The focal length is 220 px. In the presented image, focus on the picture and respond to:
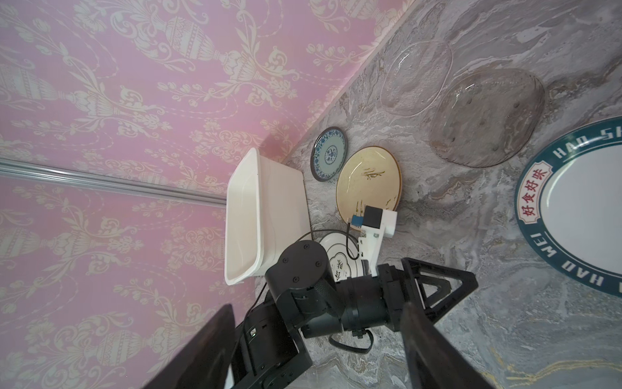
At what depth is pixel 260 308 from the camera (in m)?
0.297

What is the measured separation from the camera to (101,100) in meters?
0.576

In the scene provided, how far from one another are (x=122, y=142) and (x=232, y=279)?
51.8 centimetres

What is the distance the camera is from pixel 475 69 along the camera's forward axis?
378 mm

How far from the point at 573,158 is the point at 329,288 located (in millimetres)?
336

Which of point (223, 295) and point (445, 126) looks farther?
point (223, 295)

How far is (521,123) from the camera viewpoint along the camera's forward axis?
1.044ft

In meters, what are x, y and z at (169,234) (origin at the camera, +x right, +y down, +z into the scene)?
(-0.539, 0.140, 0.867)

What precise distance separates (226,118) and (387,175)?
512 mm

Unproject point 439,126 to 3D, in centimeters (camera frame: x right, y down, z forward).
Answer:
(23.7, -11.7, 40.7)

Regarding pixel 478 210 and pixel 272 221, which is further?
pixel 272 221

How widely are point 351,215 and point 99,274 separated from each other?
78.2 centimetres

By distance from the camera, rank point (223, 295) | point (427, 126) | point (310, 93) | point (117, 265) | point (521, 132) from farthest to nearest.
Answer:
point (223, 295), point (117, 265), point (310, 93), point (427, 126), point (521, 132)

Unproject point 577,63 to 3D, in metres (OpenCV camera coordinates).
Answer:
(0.346, -0.159, 0.282)

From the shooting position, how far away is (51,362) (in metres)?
0.579

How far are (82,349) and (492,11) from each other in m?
1.167

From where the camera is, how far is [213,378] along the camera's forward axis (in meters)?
0.083

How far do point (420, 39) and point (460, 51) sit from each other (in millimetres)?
103

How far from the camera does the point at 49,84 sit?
1.709 ft

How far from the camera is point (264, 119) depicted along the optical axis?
72.7 centimetres

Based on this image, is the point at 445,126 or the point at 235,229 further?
the point at 235,229

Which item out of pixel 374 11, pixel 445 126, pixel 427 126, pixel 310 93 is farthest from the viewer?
pixel 310 93

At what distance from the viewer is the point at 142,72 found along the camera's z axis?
0.541m
